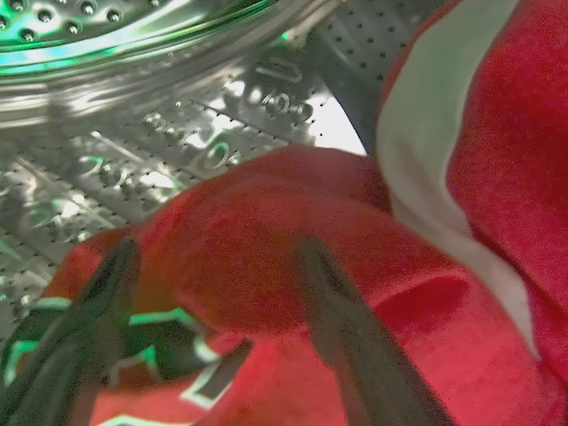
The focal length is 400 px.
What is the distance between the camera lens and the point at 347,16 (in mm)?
243

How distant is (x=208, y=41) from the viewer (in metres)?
0.271

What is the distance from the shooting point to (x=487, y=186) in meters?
0.129

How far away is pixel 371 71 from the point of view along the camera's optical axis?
0.231 m

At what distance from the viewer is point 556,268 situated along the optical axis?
0.118 m

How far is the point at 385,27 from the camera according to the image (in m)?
0.235

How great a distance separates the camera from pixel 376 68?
23.1 cm

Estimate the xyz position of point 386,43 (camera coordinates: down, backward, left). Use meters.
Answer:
(-0.094, -0.232, -0.056)

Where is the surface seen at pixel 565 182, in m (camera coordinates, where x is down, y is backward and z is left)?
(-0.009, -0.126, -0.081)

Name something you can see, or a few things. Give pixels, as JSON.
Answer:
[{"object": "red clothes", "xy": [278, 220]}]

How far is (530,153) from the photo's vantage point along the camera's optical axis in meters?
0.129
